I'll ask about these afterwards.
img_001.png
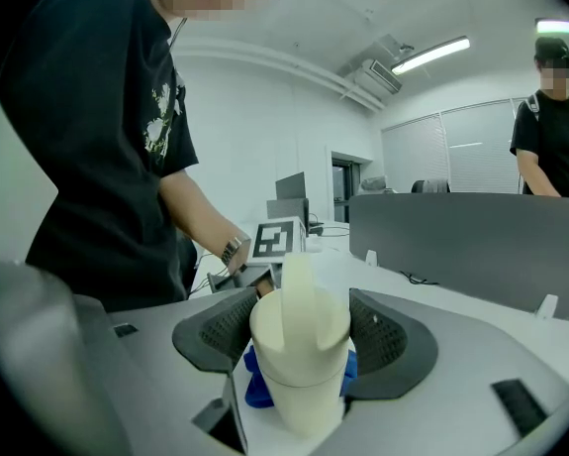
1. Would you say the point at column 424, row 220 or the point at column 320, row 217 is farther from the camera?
the point at column 320, row 217
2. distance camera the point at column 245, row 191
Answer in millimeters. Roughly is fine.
1698 millimetres
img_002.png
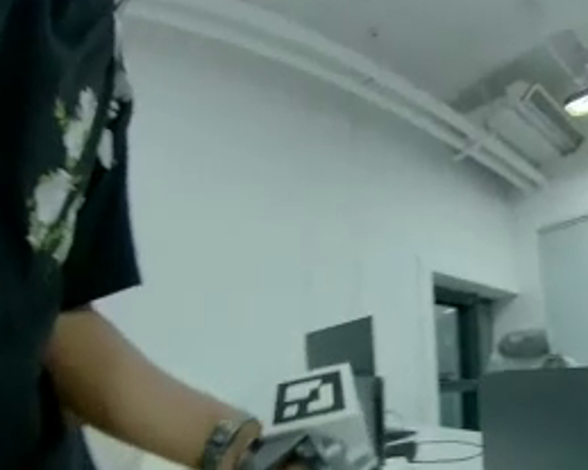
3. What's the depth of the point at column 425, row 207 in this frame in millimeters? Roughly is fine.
2392 millimetres
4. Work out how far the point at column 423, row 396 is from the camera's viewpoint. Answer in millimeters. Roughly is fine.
1871 millimetres
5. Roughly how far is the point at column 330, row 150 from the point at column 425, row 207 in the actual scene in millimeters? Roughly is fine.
757 millimetres
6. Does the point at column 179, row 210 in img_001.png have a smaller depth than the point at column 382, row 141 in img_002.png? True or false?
true
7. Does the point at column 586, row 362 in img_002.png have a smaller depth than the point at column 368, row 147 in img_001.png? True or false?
true
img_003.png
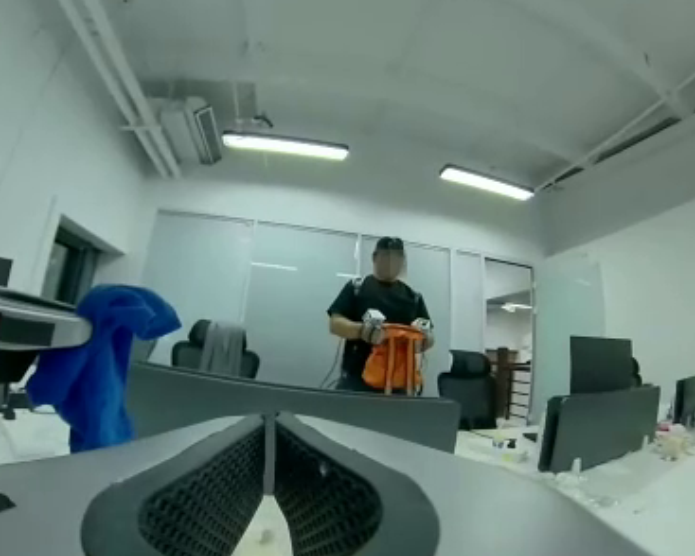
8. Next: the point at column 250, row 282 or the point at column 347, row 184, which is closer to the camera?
the point at column 250, row 282
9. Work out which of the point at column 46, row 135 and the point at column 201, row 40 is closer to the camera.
the point at column 46, row 135
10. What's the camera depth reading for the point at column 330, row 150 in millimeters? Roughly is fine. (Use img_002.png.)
2276 millimetres
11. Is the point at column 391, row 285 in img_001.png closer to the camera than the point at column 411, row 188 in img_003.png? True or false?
true
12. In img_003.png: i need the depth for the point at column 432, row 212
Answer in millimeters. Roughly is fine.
3385 millimetres
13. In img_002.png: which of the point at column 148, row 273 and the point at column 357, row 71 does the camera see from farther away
the point at column 357, row 71
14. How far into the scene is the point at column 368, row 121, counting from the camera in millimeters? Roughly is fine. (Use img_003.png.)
3058 millimetres
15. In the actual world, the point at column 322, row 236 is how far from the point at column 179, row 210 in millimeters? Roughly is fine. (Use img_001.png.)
775 millimetres
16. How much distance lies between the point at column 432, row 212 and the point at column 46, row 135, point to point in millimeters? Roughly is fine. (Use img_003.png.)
3709 millimetres
